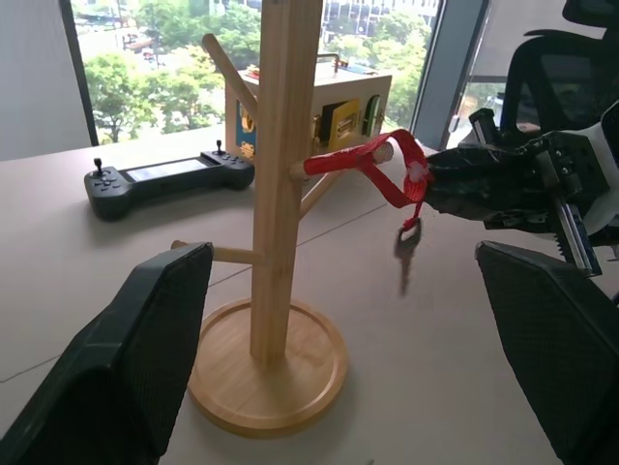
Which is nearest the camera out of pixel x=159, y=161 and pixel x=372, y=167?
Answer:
Pixel x=372, y=167 is closer.
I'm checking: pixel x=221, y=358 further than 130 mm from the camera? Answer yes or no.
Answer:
Yes.
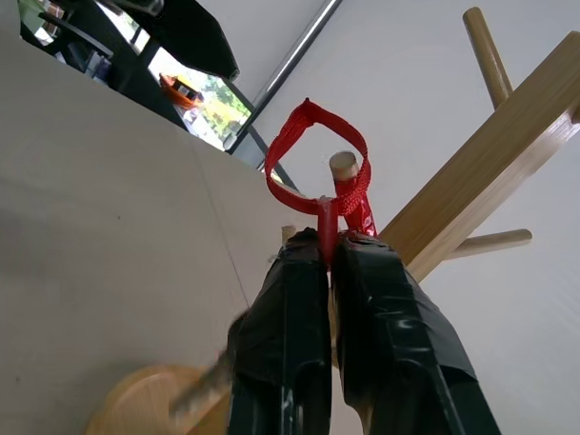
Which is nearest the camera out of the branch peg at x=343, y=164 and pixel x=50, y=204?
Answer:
The branch peg at x=343, y=164 is closer.
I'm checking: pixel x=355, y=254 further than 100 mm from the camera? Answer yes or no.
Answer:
No.
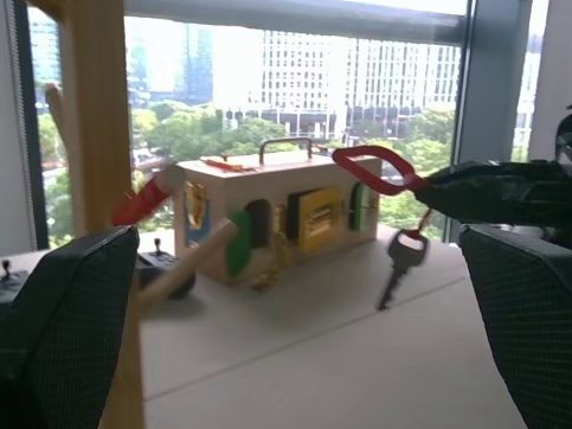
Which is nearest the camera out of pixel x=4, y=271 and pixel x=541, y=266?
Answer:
Pixel x=541, y=266 is closer.
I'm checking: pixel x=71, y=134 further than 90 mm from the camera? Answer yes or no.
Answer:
Yes.
